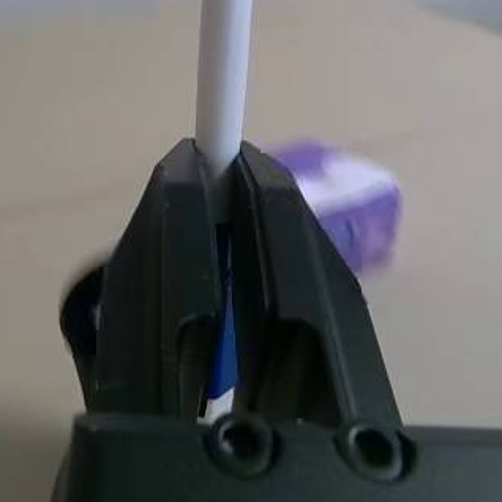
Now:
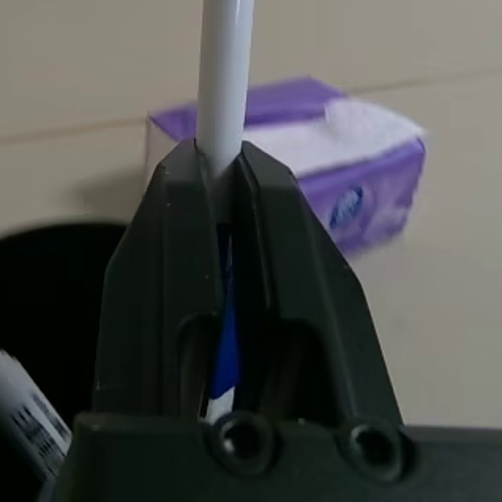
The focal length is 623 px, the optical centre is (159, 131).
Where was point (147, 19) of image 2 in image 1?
[180, 88]
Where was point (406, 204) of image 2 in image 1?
[391, 237]
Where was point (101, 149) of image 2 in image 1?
hidden
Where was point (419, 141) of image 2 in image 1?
[394, 185]
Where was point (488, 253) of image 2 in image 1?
[458, 272]
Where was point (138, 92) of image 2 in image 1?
hidden
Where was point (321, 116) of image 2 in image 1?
[318, 168]
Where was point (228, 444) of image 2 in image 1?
on the gripper
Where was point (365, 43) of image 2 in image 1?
[365, 102]
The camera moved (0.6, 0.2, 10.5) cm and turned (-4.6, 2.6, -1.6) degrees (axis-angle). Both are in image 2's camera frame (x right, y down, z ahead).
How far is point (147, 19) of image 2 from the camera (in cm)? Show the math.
In image 1: (180, 88)
Lens distortion: small
Without the rotation = (180, 88) rotated by (4.6, -2.6, 1.6) degrees = (154, 38)
Shift in y = 38 - 19 = 19 px
Pixels from centre = 38 - 131 = -93 px
Depth = (focal length * move down - pixels from centre * move ahead) / shift = (623 * 0.2 - (-93) * 10.5) / 19 = (124.6 - (-976.5)) / 19 = 1101.1 / 19 = 58.0 cm
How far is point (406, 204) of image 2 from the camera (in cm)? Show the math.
In image 1: (391, 237)
Lens distortion: small
Without the rotation = (391, 237) rotated by (4.6, -2.6, 1.6) degrees = (355, 191)
Shift in x = 355 - 406 = -51 px
Pixels from centre = 355 - 159 = 196 px
Depth = (focal length * move right - pixels from centre * move ahead) / shift = (623 * 0.6 - 196 * 10.5) / (-51) = (373.8 - 2058) / (-51) = -1684.2 / (-51) = 33.0 cm
